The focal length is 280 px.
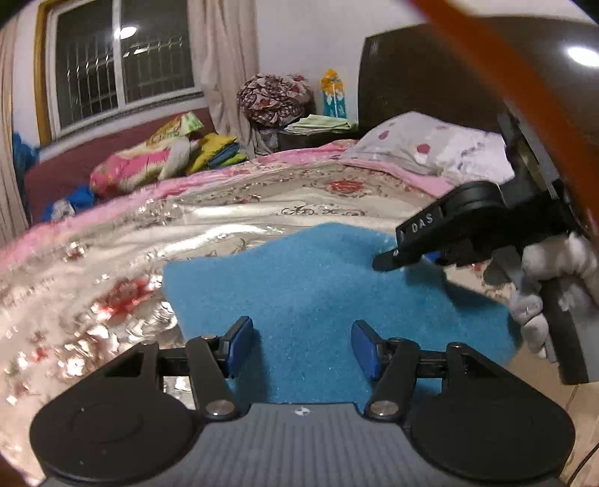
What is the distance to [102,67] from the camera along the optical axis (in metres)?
1.381

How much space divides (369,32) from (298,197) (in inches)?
50.36

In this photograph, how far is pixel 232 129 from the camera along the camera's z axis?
1.826 metres

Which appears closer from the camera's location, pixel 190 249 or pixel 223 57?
pixel 190 249

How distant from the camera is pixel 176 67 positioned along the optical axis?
1.706 m

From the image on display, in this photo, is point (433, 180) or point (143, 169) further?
point (143, 169)

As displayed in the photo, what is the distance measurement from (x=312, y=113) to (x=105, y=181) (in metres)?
1.478

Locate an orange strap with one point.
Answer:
(486, 45)

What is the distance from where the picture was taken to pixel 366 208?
576 mm

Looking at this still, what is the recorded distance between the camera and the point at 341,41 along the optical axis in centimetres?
132.0

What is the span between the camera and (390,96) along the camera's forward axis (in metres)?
1.099

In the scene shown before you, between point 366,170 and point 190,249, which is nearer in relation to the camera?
point 190,249

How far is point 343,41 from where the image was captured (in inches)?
51.49

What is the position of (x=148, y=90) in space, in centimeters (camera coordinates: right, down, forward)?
(-123.2, -135.6, 167.1)

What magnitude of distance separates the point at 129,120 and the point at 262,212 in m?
1.817

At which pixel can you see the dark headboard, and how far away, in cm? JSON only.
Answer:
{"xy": [430, 75], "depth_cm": 87.8}

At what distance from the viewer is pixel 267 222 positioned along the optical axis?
521 mm

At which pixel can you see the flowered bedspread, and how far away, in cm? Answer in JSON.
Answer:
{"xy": [224, 221], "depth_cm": 53.3}

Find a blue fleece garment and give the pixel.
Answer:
(299, 284)

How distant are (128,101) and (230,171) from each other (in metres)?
1.578

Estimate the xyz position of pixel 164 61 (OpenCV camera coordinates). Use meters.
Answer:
(-1.121, -1.619, 1.630)

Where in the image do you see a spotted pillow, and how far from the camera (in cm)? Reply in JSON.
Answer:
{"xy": [430, 150], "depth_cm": 65.0}
